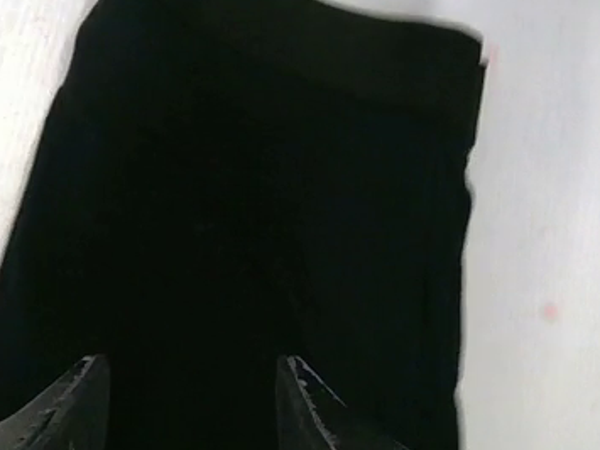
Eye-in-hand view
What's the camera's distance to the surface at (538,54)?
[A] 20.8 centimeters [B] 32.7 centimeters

[B]

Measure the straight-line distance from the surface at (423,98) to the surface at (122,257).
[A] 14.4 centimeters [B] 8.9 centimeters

[A]

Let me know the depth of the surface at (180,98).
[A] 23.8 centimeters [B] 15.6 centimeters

[A]

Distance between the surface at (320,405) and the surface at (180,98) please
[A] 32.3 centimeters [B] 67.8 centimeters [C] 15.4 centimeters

[C]

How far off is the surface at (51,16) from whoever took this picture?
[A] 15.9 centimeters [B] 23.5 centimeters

[B]

